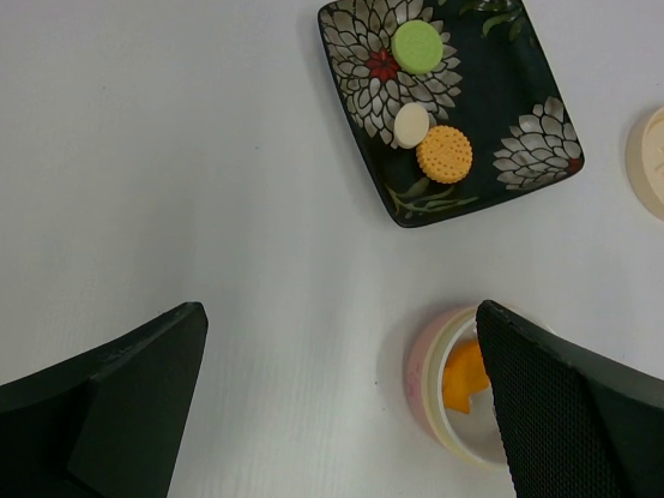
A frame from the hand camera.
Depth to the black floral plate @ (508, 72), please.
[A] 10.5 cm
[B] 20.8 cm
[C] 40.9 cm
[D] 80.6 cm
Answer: [C]
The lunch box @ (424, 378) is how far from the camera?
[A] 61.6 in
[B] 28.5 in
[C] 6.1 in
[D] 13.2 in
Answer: [D]
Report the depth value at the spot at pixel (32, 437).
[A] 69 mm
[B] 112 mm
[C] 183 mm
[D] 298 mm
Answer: [A]
